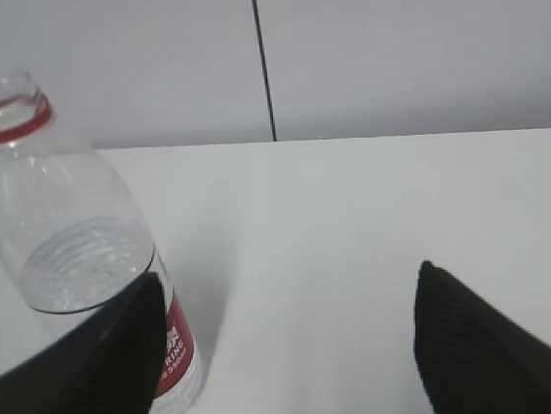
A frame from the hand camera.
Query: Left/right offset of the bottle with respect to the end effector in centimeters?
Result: left: 9.2
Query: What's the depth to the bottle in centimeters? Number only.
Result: 20.4
